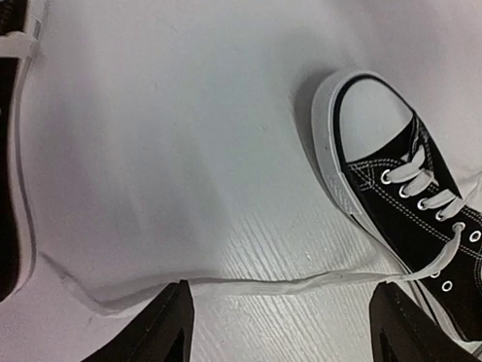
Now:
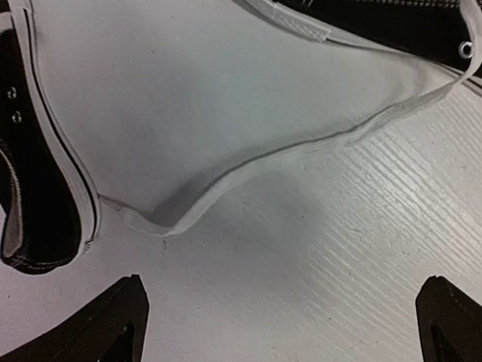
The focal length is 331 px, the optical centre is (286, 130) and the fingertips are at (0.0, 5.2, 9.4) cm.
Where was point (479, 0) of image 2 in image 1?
[461, 244]
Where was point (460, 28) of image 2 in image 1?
[433, 252]
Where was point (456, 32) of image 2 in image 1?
[429, 253]
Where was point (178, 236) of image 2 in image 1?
[109, 320]
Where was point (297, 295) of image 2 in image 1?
out of view
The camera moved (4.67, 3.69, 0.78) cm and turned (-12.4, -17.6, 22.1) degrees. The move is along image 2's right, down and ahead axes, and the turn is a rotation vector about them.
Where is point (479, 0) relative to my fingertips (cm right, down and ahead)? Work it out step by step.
Same point in image 1: (461, 244)
Lens distortion: too large to triangulate
Depth by eye ~ 14.1 cm
Right of the camera ~ 9.9 cm
Down from the camera ~ -6.6 cm
From the fingertips = (right, down, depth) - fingertips = (9.9, -6.6, 14.1) - (0.0, 5.2, 9.4) = (9.9, -11.8, 4.7) cm
Between the fingers? no
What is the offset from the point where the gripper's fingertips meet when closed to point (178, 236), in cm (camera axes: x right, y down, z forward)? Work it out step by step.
Same point in image 1: (109, 320)
Lens distortion: too large to triangulate
Depth by eye ~ 18.6 cm
Right of the camera ~ -6.5 cm
Down from the camera ~ 6.4 cm
From the fingertips = (right, down, depth) - fingertips = (-6.5, 6.4, 18.6) - (0.0, 5.2, 9.4) = (-6.5, 1.2, 9.2) cm
Between the fingers? no
